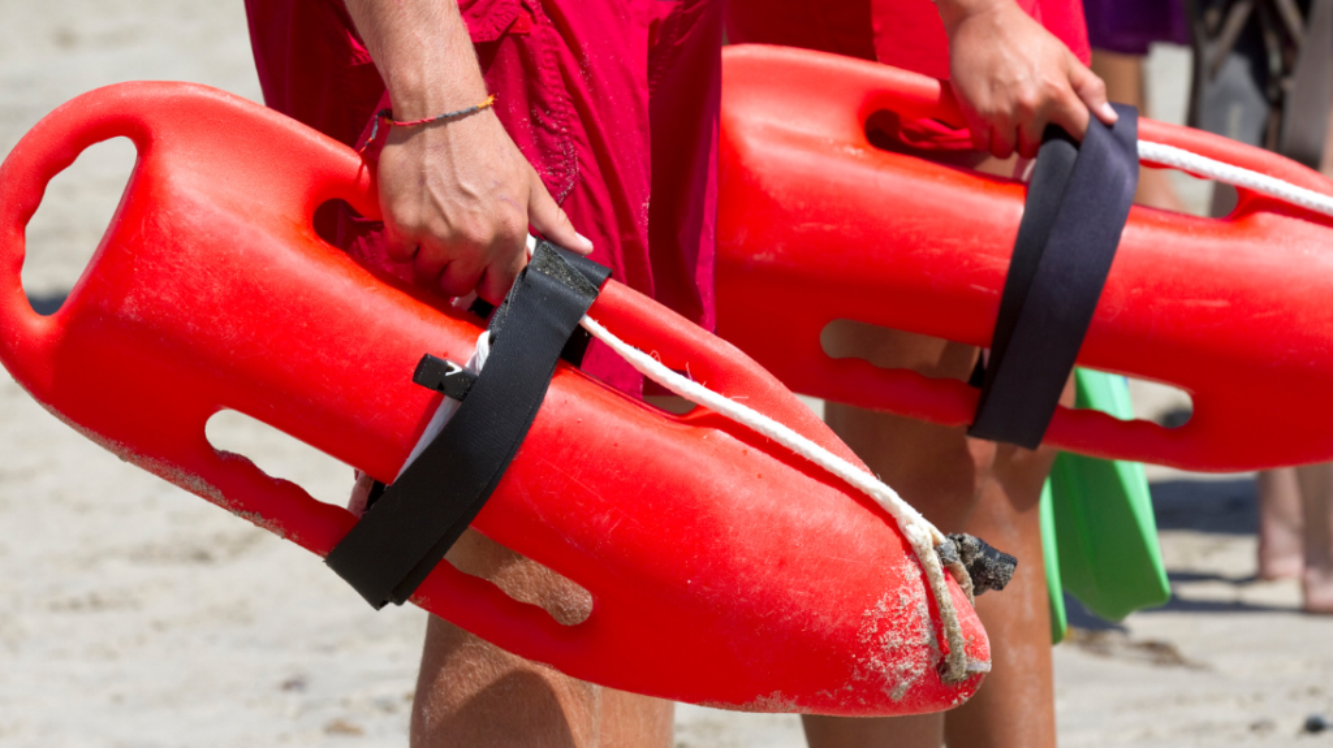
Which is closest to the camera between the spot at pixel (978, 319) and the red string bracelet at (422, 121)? The red string bracelet at (422, 121), I think.
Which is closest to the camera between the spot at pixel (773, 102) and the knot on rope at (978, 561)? The knot on rope at (978, 561), I think.
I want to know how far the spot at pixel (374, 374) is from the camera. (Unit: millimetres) Somewhere near 1272 mm.
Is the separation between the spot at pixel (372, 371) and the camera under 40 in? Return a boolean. False
